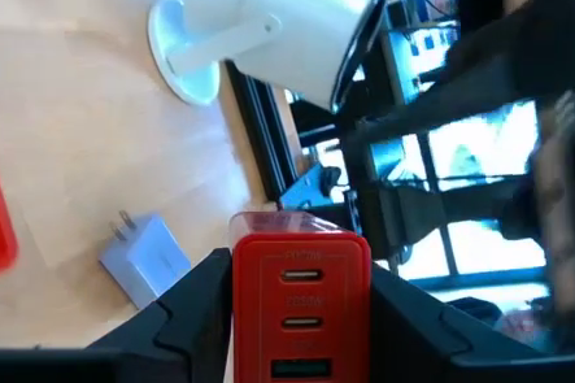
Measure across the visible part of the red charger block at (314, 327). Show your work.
Actual size ≈ 2.7 cm
Endpoints: (234, 327), (369, 327)
Size in the image = 369 - 234 = 135 px
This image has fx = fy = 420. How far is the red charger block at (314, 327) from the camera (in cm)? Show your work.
Depth = focal length * actual size / size in the image = 420 * 2.7 / 135 = 8.4 cm
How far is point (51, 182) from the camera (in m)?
0.253
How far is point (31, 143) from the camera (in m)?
0.247
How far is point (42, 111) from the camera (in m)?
0.257
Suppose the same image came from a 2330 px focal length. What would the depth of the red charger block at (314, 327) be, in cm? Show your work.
Depth = focal length * actual size / size in the image = 2330 * 2.7 / 135 = 46.6 cm
